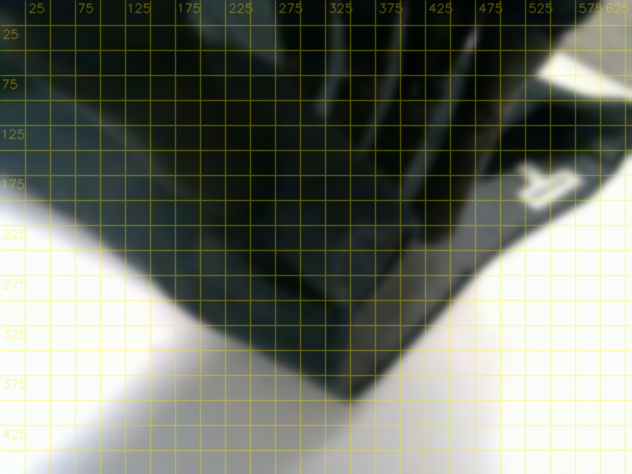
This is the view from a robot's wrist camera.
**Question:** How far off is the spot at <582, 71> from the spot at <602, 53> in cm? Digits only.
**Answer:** 4.5

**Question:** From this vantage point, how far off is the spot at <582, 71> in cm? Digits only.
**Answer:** 57.1

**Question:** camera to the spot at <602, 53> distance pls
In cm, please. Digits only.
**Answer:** 57.7

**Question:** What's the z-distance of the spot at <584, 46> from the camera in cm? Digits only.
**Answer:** 58.7

